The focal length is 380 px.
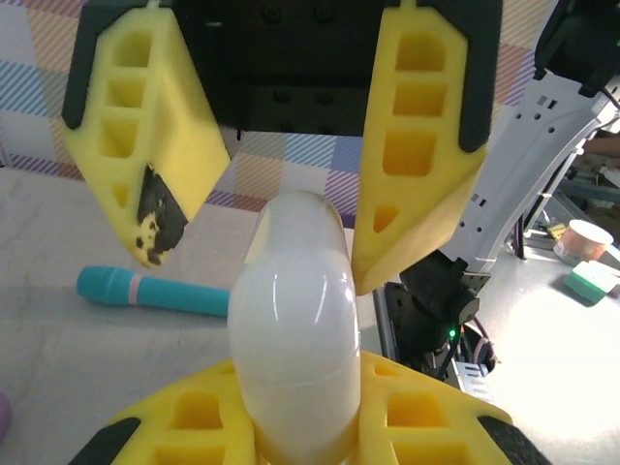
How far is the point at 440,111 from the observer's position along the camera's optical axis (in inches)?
3.34

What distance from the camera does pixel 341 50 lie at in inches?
4.74

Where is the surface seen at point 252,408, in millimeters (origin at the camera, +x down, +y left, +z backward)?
(28, 8, -60)

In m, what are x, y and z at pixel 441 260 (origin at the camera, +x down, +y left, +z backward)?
(0.029, -0.149, -0.413)

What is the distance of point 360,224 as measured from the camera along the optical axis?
0.080 m

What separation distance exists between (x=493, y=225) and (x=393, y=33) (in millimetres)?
338

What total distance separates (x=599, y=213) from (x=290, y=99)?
1327mm

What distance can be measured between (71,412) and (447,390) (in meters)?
0.400

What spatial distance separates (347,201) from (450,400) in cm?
70.1

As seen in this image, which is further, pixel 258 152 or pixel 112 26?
pixel 258 152

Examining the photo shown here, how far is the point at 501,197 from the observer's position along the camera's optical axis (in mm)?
371

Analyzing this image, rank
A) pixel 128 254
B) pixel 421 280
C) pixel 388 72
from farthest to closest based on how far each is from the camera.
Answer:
pixel 128 254, pixel 421 280, pixel 388 72

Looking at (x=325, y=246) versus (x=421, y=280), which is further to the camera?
(x=421, y=280)

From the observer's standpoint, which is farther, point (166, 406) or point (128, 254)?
point (128, 254)

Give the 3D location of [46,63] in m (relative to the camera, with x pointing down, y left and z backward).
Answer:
(-0.290, 0.438, -0.640)

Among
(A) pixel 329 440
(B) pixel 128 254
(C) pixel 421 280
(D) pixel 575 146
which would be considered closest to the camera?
(A) pixel 329 440

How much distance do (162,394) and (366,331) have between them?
46.0 cm

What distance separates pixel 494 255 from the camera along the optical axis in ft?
1.297

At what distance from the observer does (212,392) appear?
69 mm

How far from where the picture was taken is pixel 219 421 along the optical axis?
68 mm

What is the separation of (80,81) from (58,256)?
509 millimetres

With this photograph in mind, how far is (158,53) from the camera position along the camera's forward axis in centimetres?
9.3

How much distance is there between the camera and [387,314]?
0.535 meters
